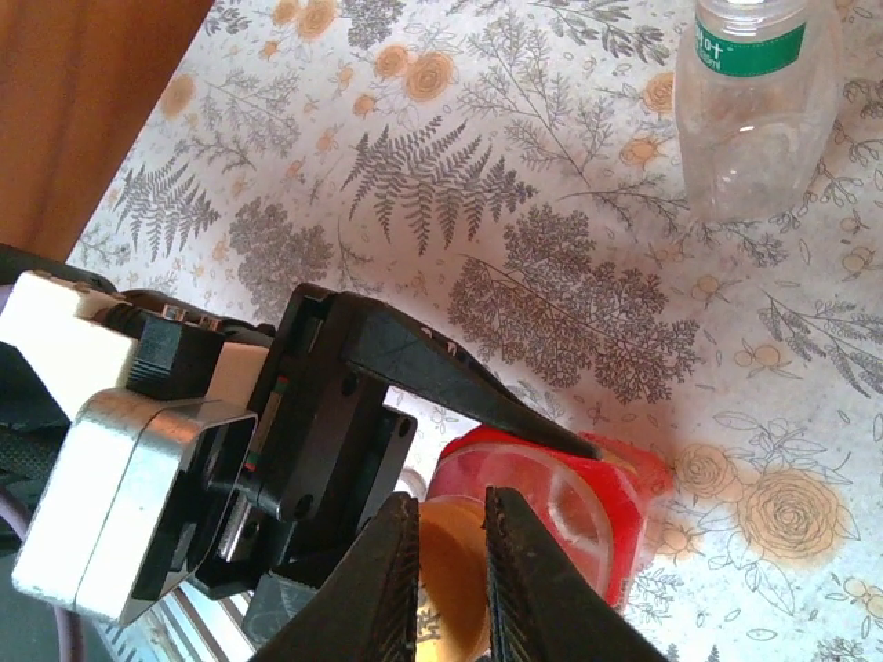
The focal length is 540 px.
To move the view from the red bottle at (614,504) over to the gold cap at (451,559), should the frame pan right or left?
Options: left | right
left
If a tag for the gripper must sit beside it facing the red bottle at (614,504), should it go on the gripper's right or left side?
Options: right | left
right
